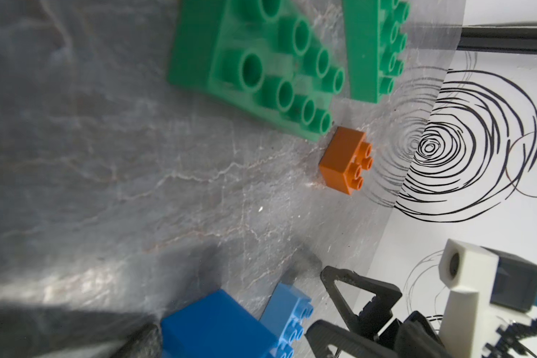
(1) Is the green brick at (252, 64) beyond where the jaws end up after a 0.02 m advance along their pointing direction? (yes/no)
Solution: No.
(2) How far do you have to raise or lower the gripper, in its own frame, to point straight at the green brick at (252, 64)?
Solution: 0.088 m up.
